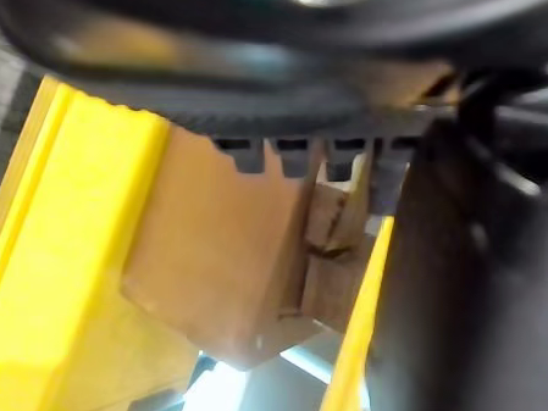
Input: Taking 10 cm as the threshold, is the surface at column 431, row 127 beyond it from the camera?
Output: nope
